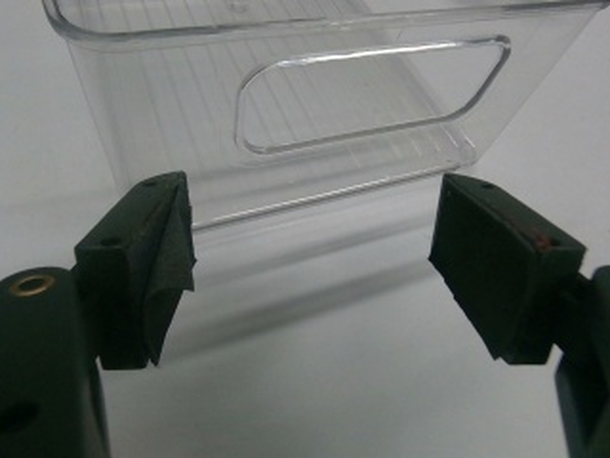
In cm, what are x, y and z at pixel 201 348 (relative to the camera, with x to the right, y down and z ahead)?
(-3.4, 3.8, 13.2)

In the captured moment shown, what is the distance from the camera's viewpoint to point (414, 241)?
16.8 centimetres

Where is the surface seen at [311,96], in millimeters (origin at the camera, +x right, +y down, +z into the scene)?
(3, -63, 198)

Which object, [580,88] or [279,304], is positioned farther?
[580,88]

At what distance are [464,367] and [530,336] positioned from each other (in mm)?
68

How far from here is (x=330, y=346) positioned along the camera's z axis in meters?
0.140

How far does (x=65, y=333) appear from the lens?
0.203 ft

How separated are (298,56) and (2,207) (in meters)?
0.119

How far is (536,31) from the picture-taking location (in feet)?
0.413

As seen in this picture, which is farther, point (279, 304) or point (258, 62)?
point (279, 304)

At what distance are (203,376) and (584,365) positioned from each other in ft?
0.329

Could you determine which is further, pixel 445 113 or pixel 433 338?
pixel 445 113

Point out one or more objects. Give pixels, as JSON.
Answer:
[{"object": "clear plastic tray", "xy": [176, 94]}]

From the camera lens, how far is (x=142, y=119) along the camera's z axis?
0.098 meters

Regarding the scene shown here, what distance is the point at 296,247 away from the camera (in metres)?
0.157

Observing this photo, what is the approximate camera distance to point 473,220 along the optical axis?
93 millimetres

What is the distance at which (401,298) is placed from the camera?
15.4 cm

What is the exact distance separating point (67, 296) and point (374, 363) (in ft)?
0.332
